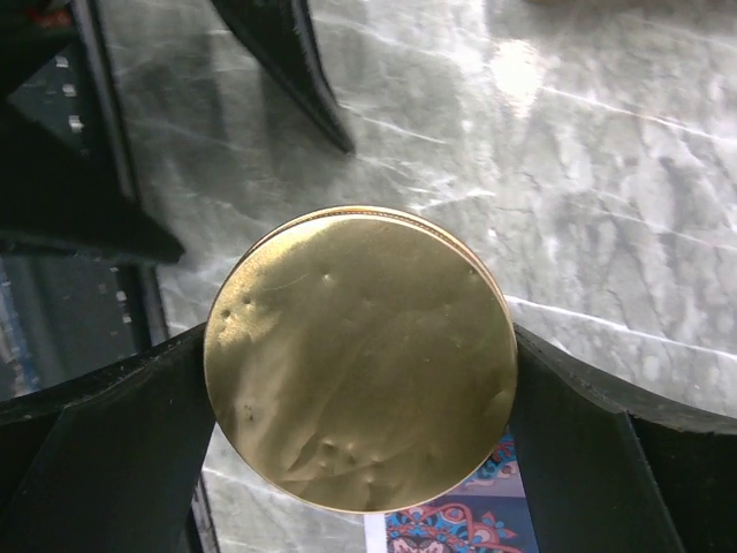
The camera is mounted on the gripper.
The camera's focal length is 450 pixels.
the gold lid seen at <359, 371>_width: 7.9 cm
the gold lid seen at <359, 371> distance from lens: 11.2 cm
